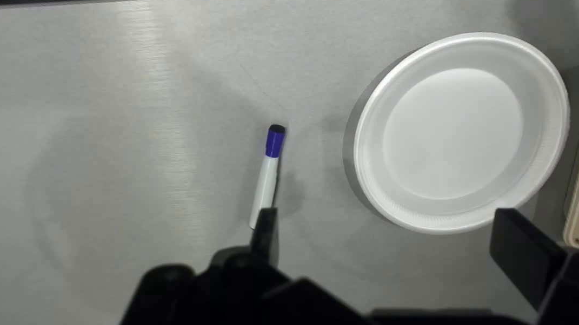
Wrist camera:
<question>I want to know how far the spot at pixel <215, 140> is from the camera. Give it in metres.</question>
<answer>0.435</answer>
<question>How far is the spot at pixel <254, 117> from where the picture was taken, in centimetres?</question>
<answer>42.3</answer>
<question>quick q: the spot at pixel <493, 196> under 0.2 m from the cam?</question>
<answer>no</answer>
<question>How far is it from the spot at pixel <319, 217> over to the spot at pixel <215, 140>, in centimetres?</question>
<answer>15.4</answer>
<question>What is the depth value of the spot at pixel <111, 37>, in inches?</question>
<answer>15.3</answer>
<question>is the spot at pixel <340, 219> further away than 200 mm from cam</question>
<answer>yes</answer>
